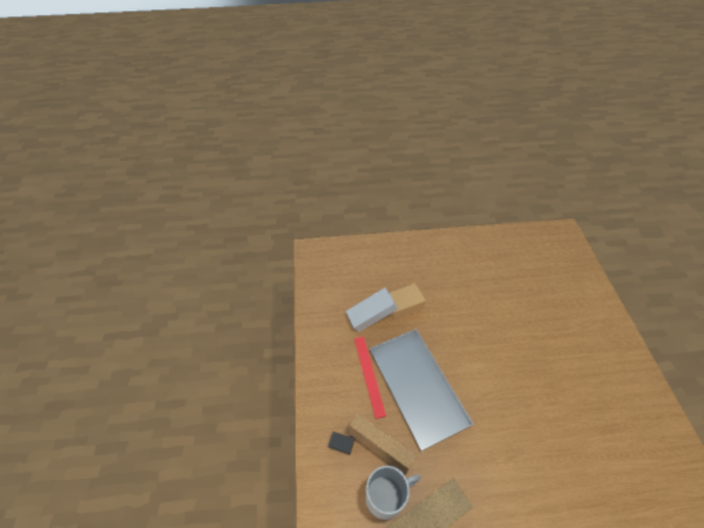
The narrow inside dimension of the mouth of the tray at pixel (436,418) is 13.5 centimetres.
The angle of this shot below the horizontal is 54°.
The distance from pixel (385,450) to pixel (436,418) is 17.6 centimetres.
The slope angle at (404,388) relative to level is 0°.
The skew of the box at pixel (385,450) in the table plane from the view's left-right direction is 35°.
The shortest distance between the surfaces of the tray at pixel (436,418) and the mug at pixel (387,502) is 6.5 centimetres.
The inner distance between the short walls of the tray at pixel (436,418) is 26.8 centimetres.
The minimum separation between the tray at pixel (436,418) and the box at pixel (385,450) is 2.9 centimetres.
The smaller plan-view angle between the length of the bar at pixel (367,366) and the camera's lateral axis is 76°.
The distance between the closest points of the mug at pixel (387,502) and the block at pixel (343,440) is 7.0 centimetres.
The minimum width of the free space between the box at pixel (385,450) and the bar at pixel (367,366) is 3.2 centimetres.
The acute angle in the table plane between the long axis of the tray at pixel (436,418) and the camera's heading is 23°.
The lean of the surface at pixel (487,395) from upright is 90°.
